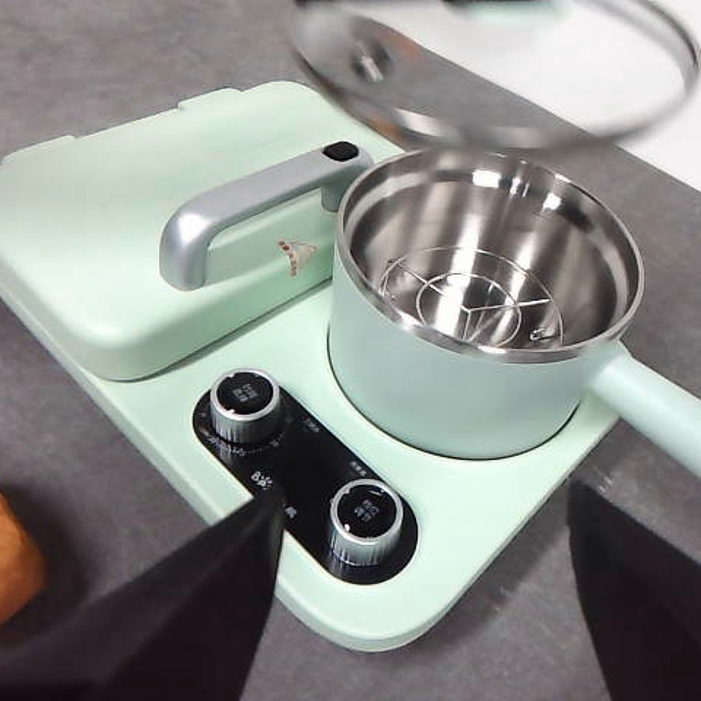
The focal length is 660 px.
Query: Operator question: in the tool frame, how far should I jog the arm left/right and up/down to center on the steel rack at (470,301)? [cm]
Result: right 2.7; down 4.2
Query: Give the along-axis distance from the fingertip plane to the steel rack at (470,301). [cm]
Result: 26.6
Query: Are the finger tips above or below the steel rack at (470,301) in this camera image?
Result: Below
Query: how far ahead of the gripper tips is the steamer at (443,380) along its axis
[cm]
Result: 16.9
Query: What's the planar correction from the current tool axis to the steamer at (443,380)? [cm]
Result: right 0.8; down 5.0
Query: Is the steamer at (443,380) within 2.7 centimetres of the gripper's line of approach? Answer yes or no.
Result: No
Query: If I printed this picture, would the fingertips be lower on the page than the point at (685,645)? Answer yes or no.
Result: No
